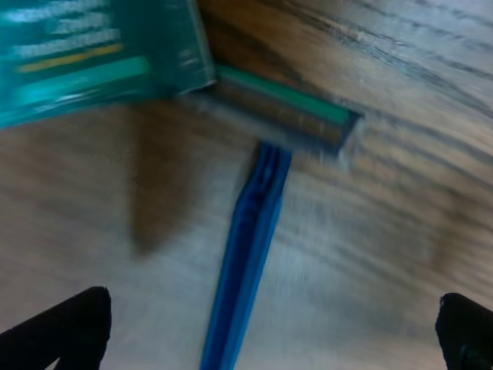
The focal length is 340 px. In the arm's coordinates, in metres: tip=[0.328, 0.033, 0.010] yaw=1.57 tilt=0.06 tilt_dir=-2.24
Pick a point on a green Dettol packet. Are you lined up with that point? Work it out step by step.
Green Dettol packet: pixel (50, 57)
Going straight down, the gripper lands at: (275, 269)
Offset right in the picture ≈ -0.048 m
Offset up in the picture ≈ 0.065 m
Picture right, in the arm's axes = (cos(yaw), sin(yaw)) = (cos(1.57), sin(1.57)) = (0.001, 1.000)
Picture up, in the arm's axes = (-sin(yaw), cos(yaw)) = (-1.000, 0.001)
Move = offset right * picture right + offset up * picture up = -0.048 * (0.001, 1.000) + 0.065 * (-1.000, 0.001) = (-0.065, -0.048) m
Target = tip + move = (0.328, 0.033) + (-0.065, -0.048) = (0.263, -0.015) m
Length of the move = sqrt((-0.065)^2 + (-0.048)^2) = 0.081 m
Lined up (within 0.02 m)? 0.081 >= 0.02, so no
